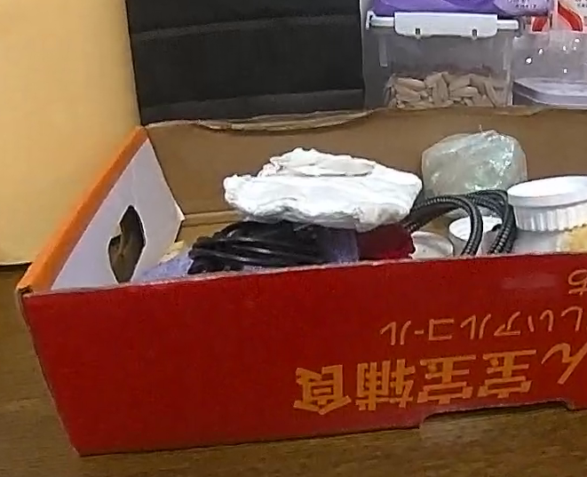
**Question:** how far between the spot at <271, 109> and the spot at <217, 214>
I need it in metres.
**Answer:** Best guess: 0.138 m.

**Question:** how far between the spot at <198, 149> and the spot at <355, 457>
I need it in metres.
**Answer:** Best guess: 0.253 m.

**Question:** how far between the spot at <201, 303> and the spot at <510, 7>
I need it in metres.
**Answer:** Best guess: 0.390 m.

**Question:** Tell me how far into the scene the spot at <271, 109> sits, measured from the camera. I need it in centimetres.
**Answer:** It's roughly 53.9 cm from the lens.

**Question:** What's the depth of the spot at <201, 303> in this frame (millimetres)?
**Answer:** The depth is 207 mm.

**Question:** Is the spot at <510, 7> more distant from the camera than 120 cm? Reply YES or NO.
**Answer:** NO

